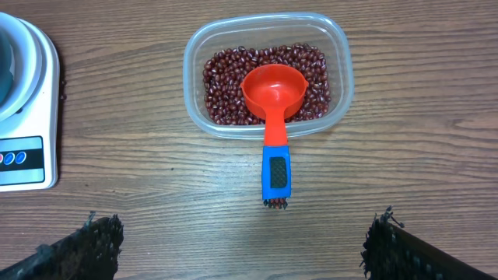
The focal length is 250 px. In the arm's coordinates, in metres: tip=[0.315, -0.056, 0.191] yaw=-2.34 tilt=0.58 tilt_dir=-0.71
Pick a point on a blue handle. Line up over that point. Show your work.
Blue handle: pixel (275, 175)
Going straight down, the gripper lands at: (254, 194)
Offset right in the image ≈ 0.018 m
Offset up in the image ≈ 0.022 m
Image right, in the arm's axes = (cos(yaw), sin(yaw)) = (cos(-2.34), sin(-2.34)) = (-0.696, -0.718)
Image up, in the arm's axes = (-sin(yaw), cos(yaw)) = (0.718, -0.696)
Move = offset right × image right + offset up × image up = 0.018 × (-0.696, -0.718) + 0.022 × (0.718, -0.696) = (0.003, -0.028) m
Goal = tip + move = (0.315, -0.056) + (0.003, -0.028) = (0.318, -0.084) m
Distance to move = √(0.003² + (-0.028)²) = 0.028 m
Already lined up (within 0.02 m)? 0.028 ≥ 0.02, so no
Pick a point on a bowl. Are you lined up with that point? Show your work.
Bowl: pixel (267, 30)
Going straight down, the gripper lands at: (254, 194)
Offset right in the image ≈ 0.014 m
Offset up in the image ≈ 0.167 m
Image right, in the arm's axes = (cos(yaw), sin(yaw)) = (cos(-2.34), sin(-2.34)) = (-0.696, -0.718)
Image up, in the arm's axes = (-sin(yaw), cos(yaw)) = (0.718, -0.696)
Move = offset right × image right + offset up × image up = 0.014 × (-0.696, -0.718) + 0.167 × (0.718, -0.696) = (0.110, -0.126) m
Goal = tip + move = (0.315, -0.056) + (0.110, -0.126) = (0.425, -0.182) m
Distance to move = √(0.110² + (-0.126)²) = 0.167 m
Lined up (within 0.02 m)? 0.167 ≥ 0.02, so no
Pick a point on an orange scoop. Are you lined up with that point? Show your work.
Orange scoop: pixel (274, 85)
Going straight down, the gripper lands at: (254, 194)
Offset right in the image ≈ 0.022 m
Offset up in the image ≈ 0.122 m
Image right, in the arm's axes = (cos(yaw), sin(yaw)) = (cos(-2.34), sin(-2.34)) = (-0.696, -0.718)
Image up, in the arm's axes = (-sin(yaw), cos(yaw)) = (0.718, -0.696)
Move = offset right × image right + offset up × image up = 0.022 × (-0.696, -0.718) + 0.122 × (0.718, -0.696) = (0.072, -0.101) m
Goal = tip + move = (0.315, -0.056) + (0.072, -0.101) = (0.387, -0.157) m
Distance to move = √(0.072² + (-0.101)²) = 0.124 m
Lined up (within 0.02 m)? 0.124 ≥ 0.02, so no
